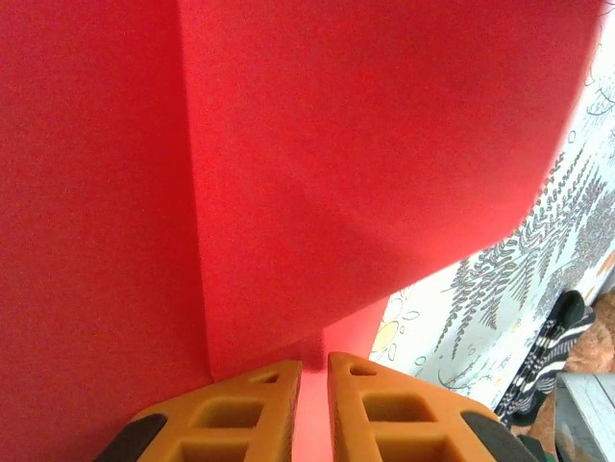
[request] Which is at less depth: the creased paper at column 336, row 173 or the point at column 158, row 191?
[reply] The point at column 158, row 191
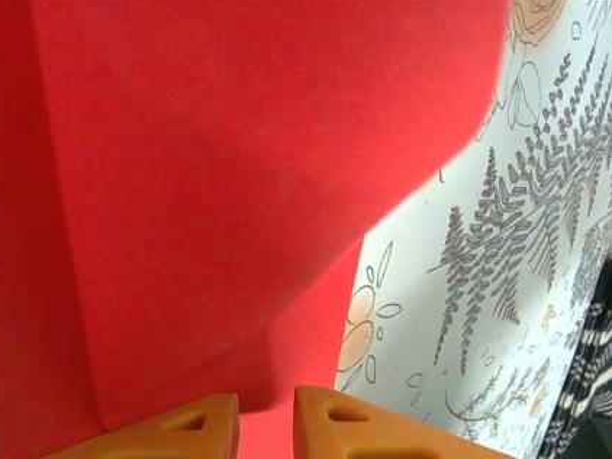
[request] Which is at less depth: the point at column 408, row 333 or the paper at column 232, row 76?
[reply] The paper at column 232, row 76
